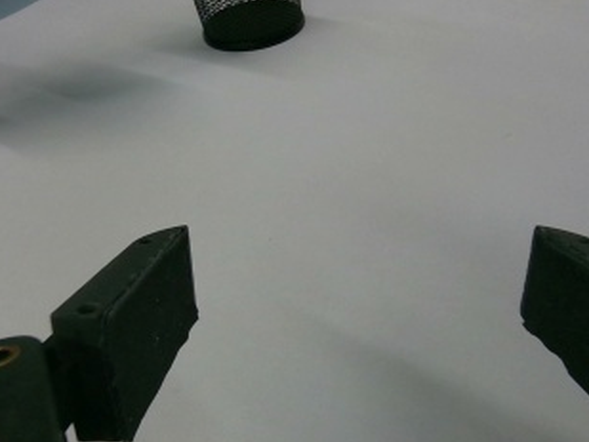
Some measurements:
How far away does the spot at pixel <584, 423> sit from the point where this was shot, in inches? Estimated at 4.6 in.
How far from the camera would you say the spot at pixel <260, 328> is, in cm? It's roughly 15.5 cm from the lens.
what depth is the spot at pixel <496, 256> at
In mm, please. About 159 mm.
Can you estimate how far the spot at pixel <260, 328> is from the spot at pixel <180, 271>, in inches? Looks like 2.9 in.
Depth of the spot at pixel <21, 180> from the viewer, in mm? Its depth is about 243 mm.
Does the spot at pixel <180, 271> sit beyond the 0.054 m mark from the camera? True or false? True.
